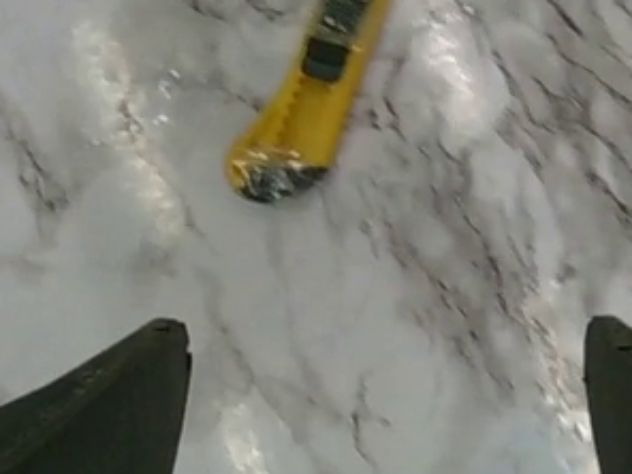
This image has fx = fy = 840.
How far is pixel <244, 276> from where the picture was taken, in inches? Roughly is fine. Depth: 12 in.
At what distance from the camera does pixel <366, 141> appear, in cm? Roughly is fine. Around 29 cm.
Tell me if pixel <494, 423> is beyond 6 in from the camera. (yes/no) Yes
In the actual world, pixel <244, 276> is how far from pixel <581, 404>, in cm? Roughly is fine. 12 cm
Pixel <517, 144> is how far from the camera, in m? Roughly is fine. About 0.28 m from the camera.
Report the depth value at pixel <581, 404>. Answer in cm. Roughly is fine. Looks like 28 cm.
